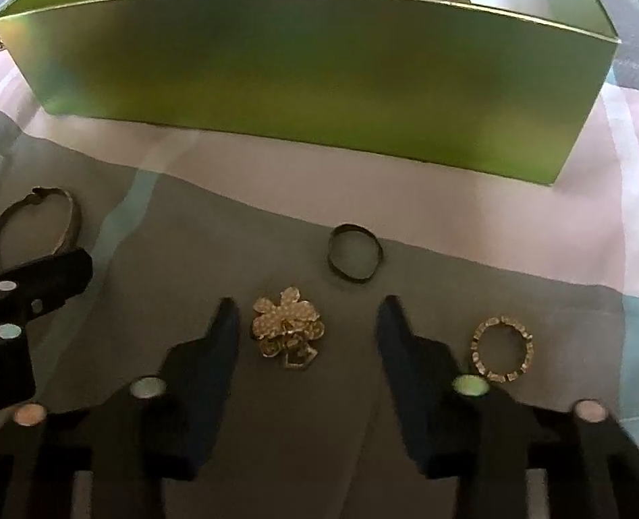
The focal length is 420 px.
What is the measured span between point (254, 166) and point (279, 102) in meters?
0.030

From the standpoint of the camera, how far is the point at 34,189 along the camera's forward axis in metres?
0.169

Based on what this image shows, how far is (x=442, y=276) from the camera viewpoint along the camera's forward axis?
0.455 ft

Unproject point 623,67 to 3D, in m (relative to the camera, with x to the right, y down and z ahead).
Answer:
(0.190, -0.109, 0.184)

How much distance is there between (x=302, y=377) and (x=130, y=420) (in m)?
0.067

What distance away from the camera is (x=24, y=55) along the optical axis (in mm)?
156

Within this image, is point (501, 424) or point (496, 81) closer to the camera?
point (501, 424)

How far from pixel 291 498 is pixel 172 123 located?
0.537 feet

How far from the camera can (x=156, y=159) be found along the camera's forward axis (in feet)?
0.566

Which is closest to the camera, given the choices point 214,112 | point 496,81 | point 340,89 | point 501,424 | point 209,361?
point 501,424

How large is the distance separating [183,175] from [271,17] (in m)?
0.079

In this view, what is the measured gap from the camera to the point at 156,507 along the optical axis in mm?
52

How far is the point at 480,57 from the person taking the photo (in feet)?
0.360

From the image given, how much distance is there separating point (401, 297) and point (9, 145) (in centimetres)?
22.6

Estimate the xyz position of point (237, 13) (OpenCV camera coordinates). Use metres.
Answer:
(-0.027, -0.080, 0.117)

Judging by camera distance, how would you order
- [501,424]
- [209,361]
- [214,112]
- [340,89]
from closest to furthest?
[501,424]
[209,361]
[340,89]
[214,112]

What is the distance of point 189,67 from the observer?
0.144 m

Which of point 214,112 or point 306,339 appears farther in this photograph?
point 214,112

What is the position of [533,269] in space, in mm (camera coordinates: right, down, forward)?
(77, 6, 136)

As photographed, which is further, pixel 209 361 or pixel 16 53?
pixel 16 53

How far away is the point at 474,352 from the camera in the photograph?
0.123 m

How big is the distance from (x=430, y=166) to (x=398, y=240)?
37 mm

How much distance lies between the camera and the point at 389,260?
14.3 centimetres
